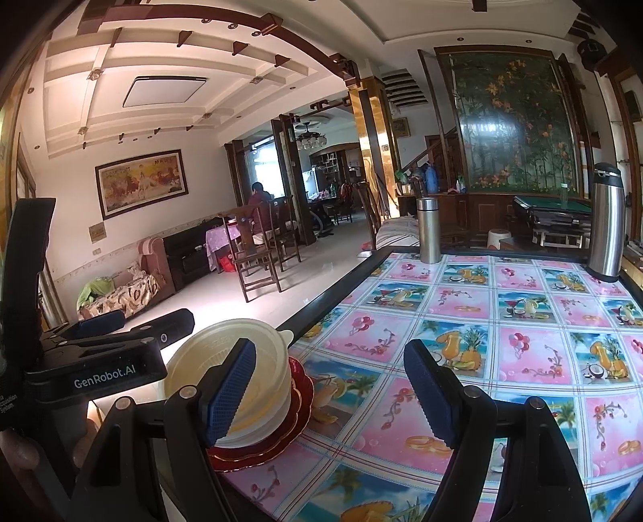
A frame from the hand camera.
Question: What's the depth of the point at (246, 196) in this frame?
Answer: about 16.6 feet

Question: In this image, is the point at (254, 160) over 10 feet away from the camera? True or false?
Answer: true

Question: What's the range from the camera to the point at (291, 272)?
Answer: about 10.6 feet

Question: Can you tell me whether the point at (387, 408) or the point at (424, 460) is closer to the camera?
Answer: the point at (424, 460)

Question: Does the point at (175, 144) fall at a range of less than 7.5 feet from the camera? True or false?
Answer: false

